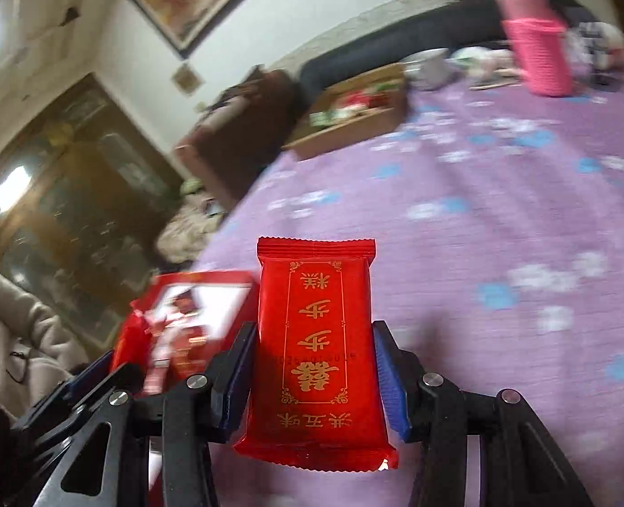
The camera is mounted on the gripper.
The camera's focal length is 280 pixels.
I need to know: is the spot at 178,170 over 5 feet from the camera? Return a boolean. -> True
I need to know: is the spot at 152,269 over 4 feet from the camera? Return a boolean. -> True
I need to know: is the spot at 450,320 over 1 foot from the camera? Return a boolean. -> False
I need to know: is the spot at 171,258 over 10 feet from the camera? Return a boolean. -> False
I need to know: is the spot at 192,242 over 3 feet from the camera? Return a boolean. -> True
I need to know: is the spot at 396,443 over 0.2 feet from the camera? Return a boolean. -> True
